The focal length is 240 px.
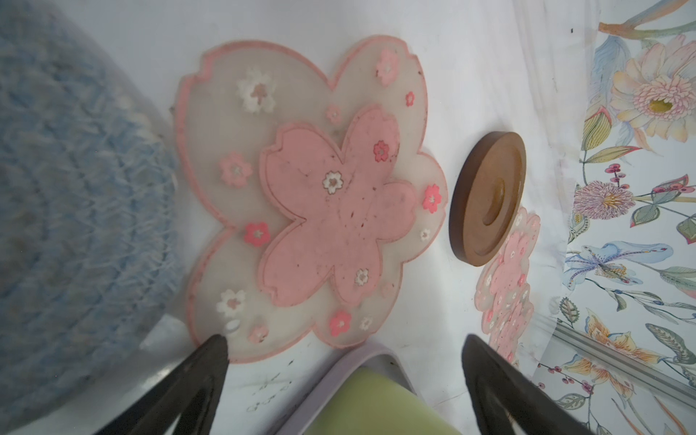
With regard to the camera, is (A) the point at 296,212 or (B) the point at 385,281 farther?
(B) the point at 385,281

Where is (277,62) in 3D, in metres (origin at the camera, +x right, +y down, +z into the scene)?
(-0.024, -0.050, 0.087)

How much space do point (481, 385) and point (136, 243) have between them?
119 mm

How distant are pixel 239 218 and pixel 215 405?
0.206ft

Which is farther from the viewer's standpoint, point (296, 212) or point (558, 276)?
point (558, 276)

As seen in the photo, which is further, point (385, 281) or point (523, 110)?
point (523, 110)

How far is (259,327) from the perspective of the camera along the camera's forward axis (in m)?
0.11

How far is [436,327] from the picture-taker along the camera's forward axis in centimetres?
21.9

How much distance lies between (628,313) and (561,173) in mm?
494

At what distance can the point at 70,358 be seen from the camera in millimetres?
70

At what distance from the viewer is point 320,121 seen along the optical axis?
0.10 metres

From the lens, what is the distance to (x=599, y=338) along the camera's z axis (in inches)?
26.22

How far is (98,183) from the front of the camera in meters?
0.07

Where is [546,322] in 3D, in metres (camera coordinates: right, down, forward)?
(0.477, 0.244, 0.576)

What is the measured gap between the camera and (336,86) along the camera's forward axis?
0.338 ft

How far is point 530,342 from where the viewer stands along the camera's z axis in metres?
0.52

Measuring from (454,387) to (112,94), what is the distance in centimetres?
37.0

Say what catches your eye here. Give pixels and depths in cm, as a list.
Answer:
- blue-grey woven round [75, 187]: 6.2 cm
